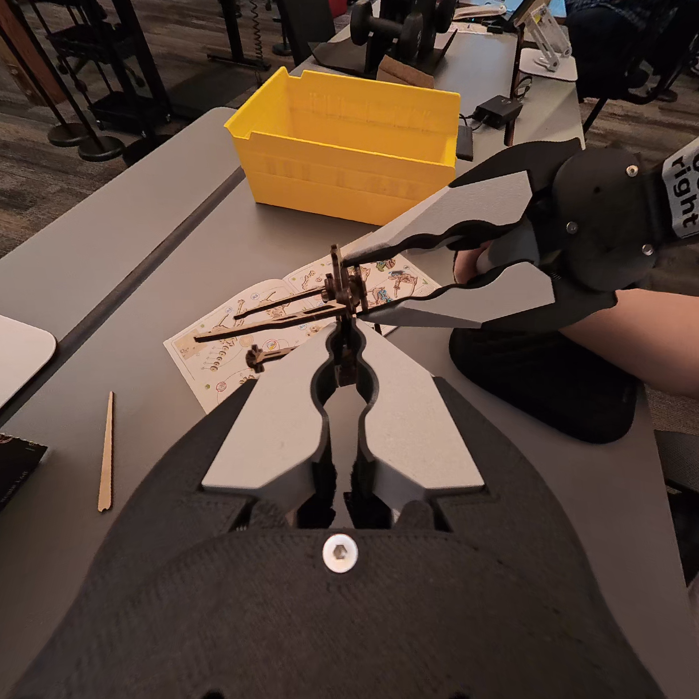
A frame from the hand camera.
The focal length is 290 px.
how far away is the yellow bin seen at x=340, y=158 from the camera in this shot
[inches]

13.8 in

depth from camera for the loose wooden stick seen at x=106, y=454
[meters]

0.249 m

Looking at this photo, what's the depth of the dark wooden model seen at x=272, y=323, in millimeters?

133 mm

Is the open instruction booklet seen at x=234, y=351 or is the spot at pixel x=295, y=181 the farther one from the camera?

The spot at pixel x=295, y=181

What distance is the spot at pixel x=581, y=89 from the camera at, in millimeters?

1339 mm

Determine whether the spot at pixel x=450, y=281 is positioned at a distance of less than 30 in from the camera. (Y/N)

Y

